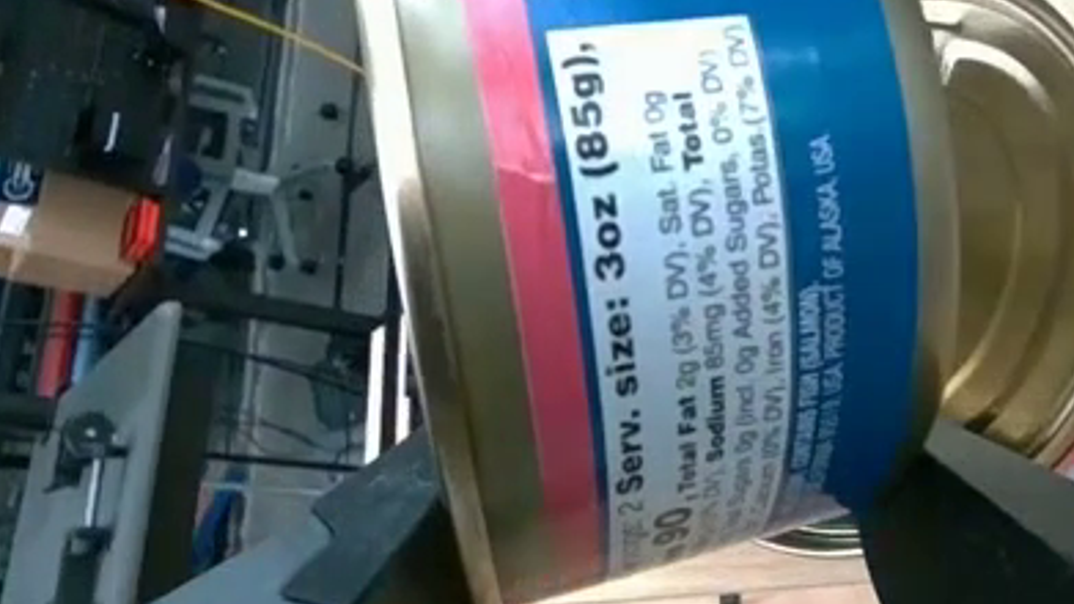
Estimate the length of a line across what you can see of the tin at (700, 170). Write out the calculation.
Real size ≈ 4.5 cm
Edge pixels: (392, 226), (944, 127)
Apparent size = √((944 - 392)² + (226 - 127)²) = 561 px
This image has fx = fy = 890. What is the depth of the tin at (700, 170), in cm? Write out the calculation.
Distance from the camera = focal length · real size / apparent size = 890 · 4.5 / 561 = 7.1 cm
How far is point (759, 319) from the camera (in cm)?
7.2
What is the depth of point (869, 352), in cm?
7.6
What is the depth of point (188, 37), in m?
2.216
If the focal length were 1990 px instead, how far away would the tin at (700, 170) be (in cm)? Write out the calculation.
Distance from the camera = focal length · real size / apparent size = 1990 · 4.5 / 561 = 16.0 cm
